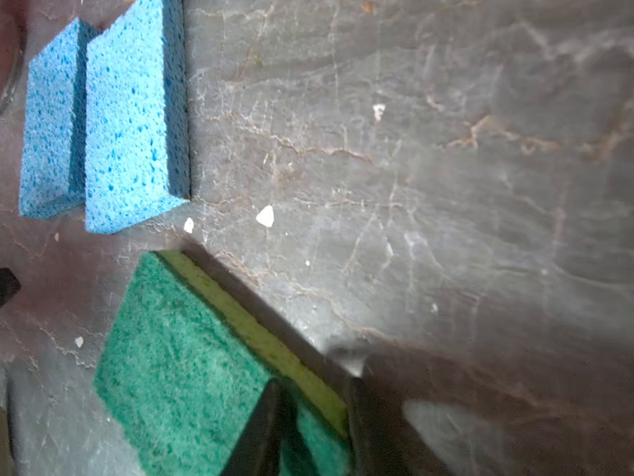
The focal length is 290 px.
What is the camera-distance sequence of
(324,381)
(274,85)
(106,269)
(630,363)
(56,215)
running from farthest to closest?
(56,215) > (106,269) > (274,85) > (324,381) > (630,363)

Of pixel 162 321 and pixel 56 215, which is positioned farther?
pixel 56 215

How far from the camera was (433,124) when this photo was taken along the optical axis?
9.7 cm

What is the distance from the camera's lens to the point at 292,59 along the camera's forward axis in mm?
125

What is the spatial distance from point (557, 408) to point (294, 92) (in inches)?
5.17

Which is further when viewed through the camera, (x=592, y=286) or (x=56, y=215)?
(x=56, y=215)

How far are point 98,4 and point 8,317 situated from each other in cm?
24.5

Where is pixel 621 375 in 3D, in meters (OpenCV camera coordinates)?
(0.073, 0.031, 0.072)

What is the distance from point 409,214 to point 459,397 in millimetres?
53

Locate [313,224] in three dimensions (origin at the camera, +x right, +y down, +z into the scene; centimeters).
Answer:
(-0.1, -0.5, 11.3)

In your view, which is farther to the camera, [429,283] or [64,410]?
[64,410]

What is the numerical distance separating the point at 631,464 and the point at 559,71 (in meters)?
0.094

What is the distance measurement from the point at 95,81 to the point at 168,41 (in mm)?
66

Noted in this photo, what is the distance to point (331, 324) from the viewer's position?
106 millimetres

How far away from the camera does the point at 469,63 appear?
0.093 metres

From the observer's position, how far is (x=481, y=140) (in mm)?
90

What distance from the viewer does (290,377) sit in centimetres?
9.8

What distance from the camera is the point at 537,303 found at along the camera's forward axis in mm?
80

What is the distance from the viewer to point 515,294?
0.083 m

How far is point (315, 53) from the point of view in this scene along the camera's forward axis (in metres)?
0.120

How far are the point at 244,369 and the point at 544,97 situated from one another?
12.1 cm

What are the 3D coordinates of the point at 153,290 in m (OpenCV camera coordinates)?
(-0.071, 0.021, 0.124)

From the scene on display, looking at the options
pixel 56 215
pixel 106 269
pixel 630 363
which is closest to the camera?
pixel 630 363
